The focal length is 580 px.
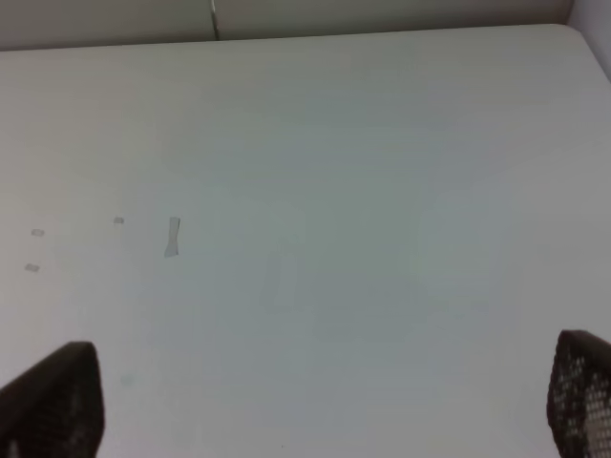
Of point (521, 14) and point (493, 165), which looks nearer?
point (493, 165)

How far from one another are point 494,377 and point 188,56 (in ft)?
1.515

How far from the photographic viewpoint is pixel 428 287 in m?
0.444

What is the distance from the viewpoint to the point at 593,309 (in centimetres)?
42.7

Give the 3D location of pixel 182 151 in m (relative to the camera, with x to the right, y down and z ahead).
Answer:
(-0.117, -0.074, 0.548)

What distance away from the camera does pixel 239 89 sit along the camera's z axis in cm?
60.7

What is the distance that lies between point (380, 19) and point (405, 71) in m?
0.109

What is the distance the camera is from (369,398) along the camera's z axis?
38.9 centimetres

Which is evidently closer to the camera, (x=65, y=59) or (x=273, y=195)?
(x=273, y=195)

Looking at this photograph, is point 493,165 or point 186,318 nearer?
point 186,318

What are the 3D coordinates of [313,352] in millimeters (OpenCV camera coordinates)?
(4, 87, 411)

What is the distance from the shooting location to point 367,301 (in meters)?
0.438

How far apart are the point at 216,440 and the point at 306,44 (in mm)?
448

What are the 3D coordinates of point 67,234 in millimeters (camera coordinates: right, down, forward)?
(-199, 4, 486)

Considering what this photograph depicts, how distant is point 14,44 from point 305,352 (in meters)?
0.543

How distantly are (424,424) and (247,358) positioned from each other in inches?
4.98

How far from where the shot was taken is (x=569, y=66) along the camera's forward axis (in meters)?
0.618

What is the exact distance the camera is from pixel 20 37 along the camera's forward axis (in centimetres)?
69.1

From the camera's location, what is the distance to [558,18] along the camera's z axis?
700mm

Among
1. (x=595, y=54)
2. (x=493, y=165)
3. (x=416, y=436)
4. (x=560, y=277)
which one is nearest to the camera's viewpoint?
(x=416, y=436)

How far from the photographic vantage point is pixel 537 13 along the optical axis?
2.279ft

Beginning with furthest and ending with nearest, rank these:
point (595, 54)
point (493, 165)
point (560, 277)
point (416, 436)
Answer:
1. point (595, 54)
2. point (493, 165)
3. point (560, 277)
4. point (416, 436)

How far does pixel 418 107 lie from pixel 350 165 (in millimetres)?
107
